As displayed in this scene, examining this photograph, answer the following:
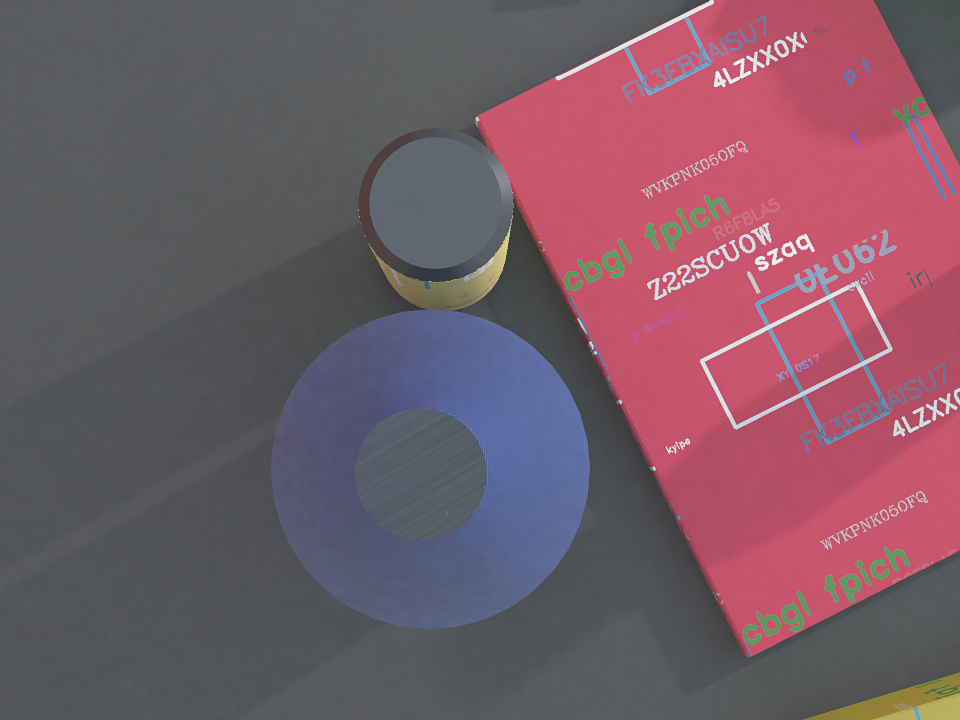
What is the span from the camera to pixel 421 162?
0.55 metres

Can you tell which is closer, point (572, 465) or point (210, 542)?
point (572, 465)

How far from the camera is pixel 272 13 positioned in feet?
2.25

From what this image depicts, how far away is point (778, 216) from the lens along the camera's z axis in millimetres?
669

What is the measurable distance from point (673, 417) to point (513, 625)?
0.11 m

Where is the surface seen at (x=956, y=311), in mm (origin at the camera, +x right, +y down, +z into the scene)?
(197, -20, 667)

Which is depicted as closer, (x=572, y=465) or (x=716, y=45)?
(x=572, y=465)

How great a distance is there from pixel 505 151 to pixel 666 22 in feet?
0.28

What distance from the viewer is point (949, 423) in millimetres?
664

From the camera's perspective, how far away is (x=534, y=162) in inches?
26.35

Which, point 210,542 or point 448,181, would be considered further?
point 210,542

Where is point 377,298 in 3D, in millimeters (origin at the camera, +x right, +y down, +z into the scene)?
(-43, -26, 680)

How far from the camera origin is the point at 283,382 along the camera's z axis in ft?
2.22

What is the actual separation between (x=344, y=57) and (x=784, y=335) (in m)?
0.22

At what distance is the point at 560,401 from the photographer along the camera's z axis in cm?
43.8

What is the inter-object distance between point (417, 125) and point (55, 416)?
19.6 centimetres

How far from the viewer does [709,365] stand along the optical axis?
26.19 inches
